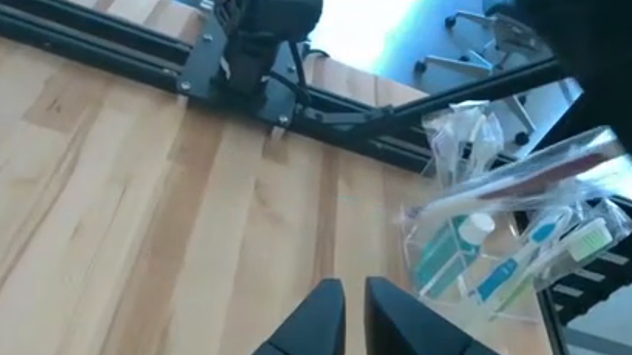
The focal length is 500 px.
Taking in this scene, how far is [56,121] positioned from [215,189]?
0.520ft

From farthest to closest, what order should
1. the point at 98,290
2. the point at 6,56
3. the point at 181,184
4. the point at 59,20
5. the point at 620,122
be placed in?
the point at 59,20 → the point at 6,56 → the point at 181,184 → the point at 98,290 → the point at 620,122

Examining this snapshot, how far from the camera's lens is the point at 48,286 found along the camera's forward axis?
1.156 ft

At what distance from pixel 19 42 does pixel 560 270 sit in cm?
54.5

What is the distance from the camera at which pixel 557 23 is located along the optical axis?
0.20 m

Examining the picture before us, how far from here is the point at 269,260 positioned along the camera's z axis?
0.44 meters

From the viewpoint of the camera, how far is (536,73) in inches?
20.03

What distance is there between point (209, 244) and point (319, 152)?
0.625ft

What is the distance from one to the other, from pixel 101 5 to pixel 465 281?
20.45 inches

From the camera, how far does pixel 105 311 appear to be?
0.35m

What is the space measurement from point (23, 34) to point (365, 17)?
2.44 m

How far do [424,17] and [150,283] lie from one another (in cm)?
296.4

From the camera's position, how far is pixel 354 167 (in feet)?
1.87

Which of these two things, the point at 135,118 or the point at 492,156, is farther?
the point at 135,118

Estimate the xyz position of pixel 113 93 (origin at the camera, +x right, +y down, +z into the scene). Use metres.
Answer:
(-0.208, -0.086, 0.516)

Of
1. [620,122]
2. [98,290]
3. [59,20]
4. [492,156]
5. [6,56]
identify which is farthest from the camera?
[59,20]

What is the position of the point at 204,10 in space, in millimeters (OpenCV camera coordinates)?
(-150, -225, 688)

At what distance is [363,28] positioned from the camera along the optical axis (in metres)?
2.67

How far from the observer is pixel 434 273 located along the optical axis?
45.2 centimetres

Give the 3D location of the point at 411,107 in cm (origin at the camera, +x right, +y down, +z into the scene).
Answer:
(10.4, -7.6, 55.1)

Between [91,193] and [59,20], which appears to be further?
[59,20]

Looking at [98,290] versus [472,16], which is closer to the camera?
[98,290]

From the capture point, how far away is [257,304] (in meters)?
0.40
